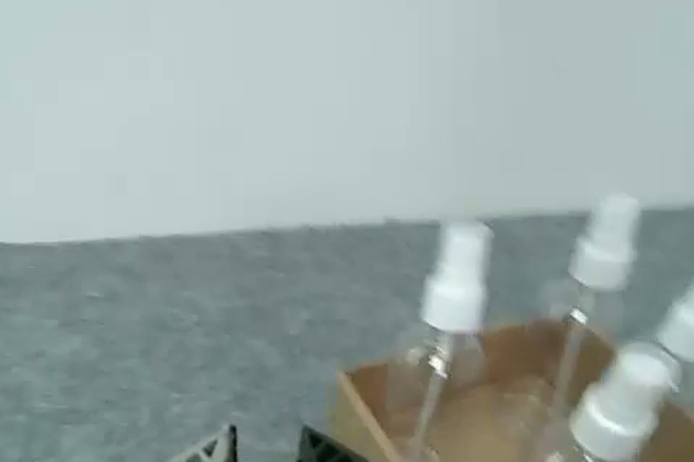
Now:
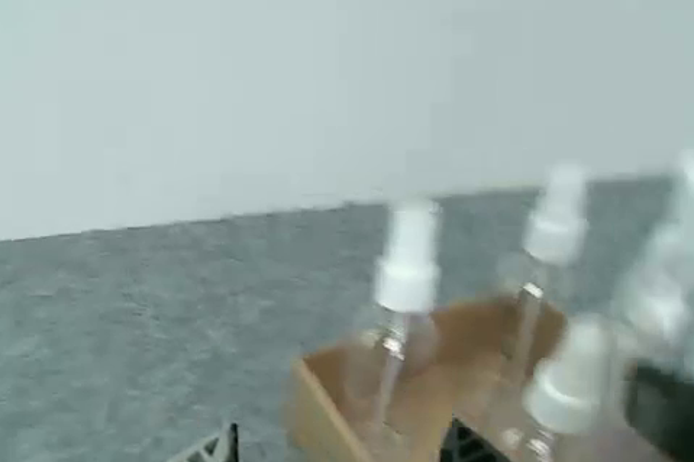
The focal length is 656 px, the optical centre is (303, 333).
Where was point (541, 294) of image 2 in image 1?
[585, 321]
